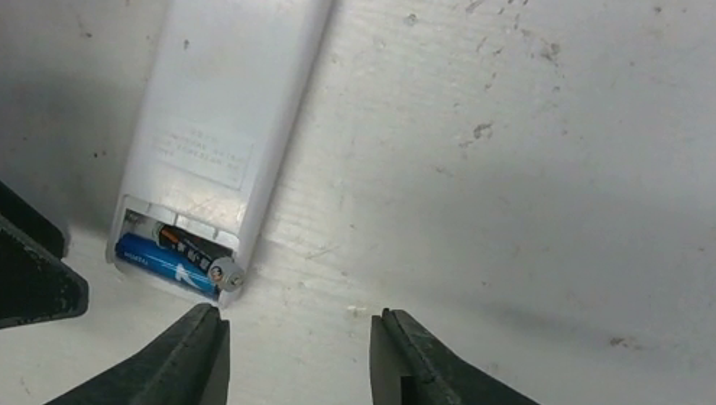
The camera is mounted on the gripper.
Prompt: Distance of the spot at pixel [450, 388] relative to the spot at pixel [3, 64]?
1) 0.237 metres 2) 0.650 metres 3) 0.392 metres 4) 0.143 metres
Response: 1

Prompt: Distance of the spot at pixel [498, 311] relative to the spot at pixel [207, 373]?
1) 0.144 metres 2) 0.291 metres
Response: 1

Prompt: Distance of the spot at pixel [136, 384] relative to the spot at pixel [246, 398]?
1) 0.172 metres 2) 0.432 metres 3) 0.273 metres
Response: 1

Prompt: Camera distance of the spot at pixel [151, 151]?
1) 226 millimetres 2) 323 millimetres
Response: 1

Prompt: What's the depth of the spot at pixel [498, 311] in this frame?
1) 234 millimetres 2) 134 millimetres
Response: 1

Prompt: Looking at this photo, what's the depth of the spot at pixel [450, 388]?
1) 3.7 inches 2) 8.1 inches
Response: 1

